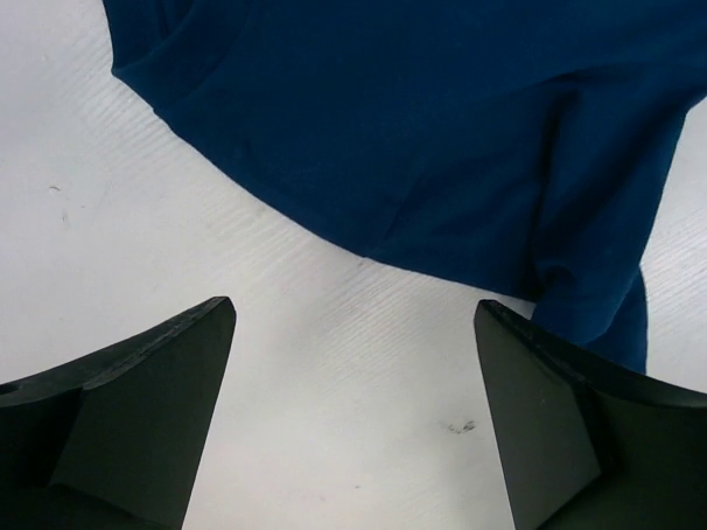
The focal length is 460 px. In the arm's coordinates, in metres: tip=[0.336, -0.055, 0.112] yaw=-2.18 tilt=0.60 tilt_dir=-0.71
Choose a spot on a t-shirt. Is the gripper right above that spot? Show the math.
T-shirt: pixel (470, 126)
Spot straight below the gripper: (346, 238)
Gap right in the picture: about 0.060 m
Gap up in the picture: about 0.057 m
Picture right, in the arm's axes = (cos(yaw), sin(yaw)) = (cos(-2.18), sin(-2.18)) = (-0.572, -0.820)
Picture up, in the arm's axes = (-sin(yaw), cos(yaw)) = (0.820, -0.572)
Move = gap right * picture right + gap up * picture up = 0.060 * (-0.572, -0.820) + 0.057 * (0.820, -0.572) = (0.012, -0.082) m
New position = tip + move = (0.336, -0.055) + (0.012, -0.082) = (0.348, -0.137) m
Length of the move = sqrt(0.012^2 + (-0.082)^2) = 0.083 m
Lined up (within 0.02 m)? 0.083 >= 0.02, so no
